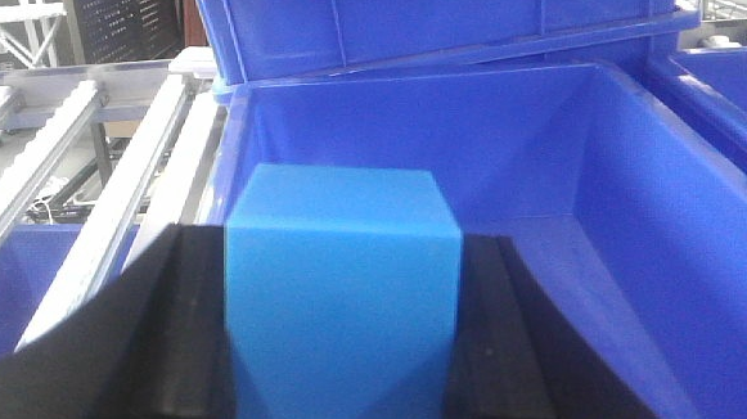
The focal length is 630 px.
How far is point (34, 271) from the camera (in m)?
0.998
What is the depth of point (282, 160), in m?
0.614
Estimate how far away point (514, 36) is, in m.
0.600
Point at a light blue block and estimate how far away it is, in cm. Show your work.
Pixel: (342, 303)
Endpoints: (227, 298), (457, 306)
Size in the image = sqrt((457 - 227)**2 + (306 - 298)**2) = 230 px
True size ~ 3.6 cm
Depth = focal length * true size / size in the image = 630 * 3.6 / 230 = 9.9 cm
